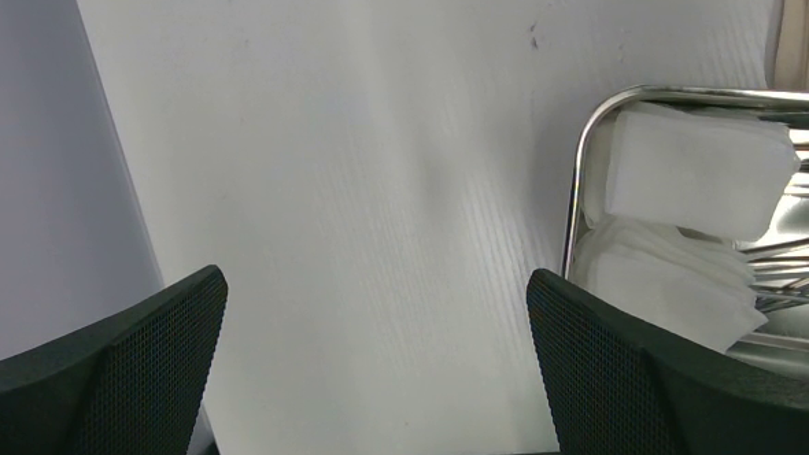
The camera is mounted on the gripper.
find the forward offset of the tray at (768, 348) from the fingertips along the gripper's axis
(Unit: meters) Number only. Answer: 0.039
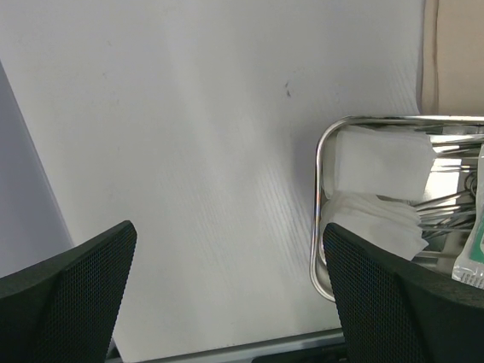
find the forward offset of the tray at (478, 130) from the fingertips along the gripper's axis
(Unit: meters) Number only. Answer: 0.124
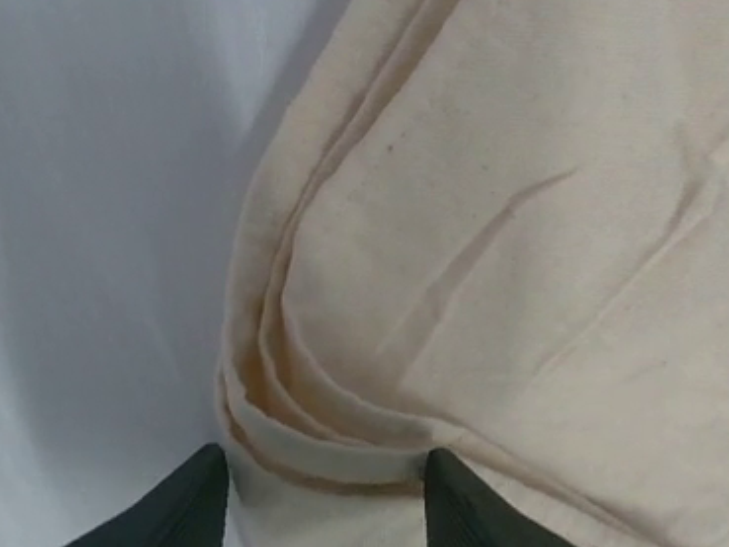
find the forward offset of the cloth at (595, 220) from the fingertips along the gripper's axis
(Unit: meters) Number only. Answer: 0.028
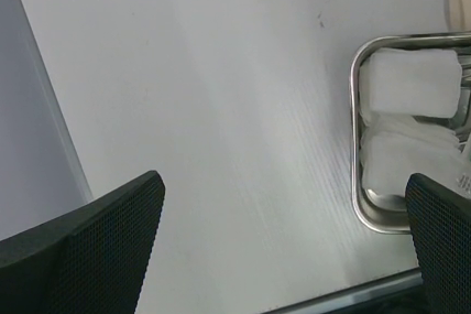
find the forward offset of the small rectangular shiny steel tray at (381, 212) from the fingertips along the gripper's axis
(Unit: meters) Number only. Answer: 0.097
